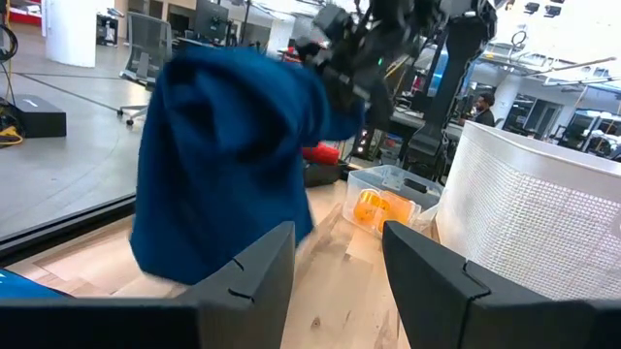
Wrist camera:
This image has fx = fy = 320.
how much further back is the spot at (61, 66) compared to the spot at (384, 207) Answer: 4.4m
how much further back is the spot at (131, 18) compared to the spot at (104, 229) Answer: 2.8m
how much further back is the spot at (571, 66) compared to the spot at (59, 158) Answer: 2.2m
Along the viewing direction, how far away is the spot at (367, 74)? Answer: 0.4m
